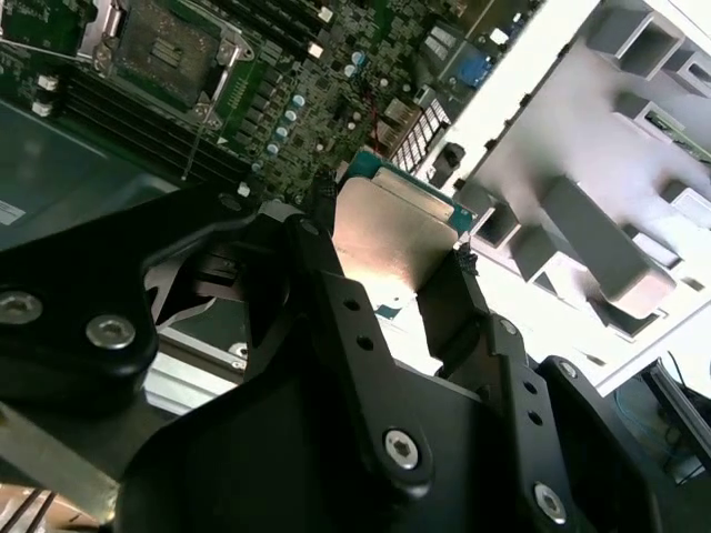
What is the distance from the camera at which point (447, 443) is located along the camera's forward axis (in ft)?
0.247

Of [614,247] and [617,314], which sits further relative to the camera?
[617,314]

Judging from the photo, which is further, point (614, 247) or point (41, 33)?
point (41, 33)

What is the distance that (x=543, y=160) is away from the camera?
348 mm

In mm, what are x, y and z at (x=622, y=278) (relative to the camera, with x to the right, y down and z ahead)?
(153, 8, 249)

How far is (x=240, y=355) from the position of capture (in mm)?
246

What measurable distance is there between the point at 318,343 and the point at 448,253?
7.9 centimetres

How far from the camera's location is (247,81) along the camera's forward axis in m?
0.307

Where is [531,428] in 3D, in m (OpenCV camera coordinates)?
(0.033, 0.030, 0.080)

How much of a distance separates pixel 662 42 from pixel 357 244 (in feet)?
0.866

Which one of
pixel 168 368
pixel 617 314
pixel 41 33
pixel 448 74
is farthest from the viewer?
pixel 168 368

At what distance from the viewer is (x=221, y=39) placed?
293 millimetres

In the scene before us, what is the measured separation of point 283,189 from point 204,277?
25.6cm

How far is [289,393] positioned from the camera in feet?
0.236

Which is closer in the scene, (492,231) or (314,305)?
(314,305)

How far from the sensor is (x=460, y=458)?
74mm

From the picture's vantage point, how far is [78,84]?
1.010ft

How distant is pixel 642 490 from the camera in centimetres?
8.0

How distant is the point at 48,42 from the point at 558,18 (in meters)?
0.320

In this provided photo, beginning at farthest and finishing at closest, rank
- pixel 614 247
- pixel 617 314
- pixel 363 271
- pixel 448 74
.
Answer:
pixel 617 314 → pixel 614 247 → pixel 448 74 → pixel 363 271

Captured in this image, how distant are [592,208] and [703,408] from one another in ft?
5.966

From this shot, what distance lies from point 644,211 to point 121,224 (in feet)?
1.339

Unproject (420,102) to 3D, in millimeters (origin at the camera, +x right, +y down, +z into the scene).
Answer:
(44, -105, 286)
